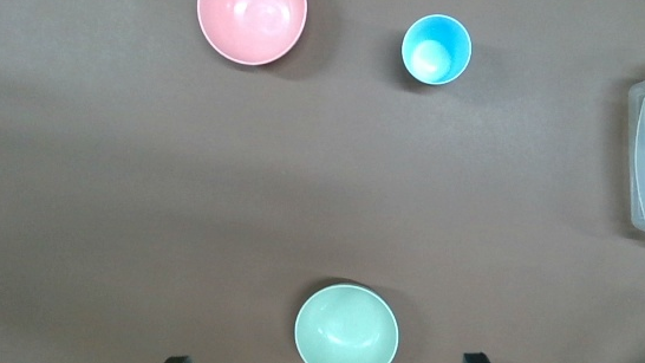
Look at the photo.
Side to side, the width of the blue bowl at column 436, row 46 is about 8 cm.
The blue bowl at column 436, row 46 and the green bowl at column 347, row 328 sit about 39 cm from each other.
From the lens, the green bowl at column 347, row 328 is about 63 cm away.
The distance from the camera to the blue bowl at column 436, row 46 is 57 cm.
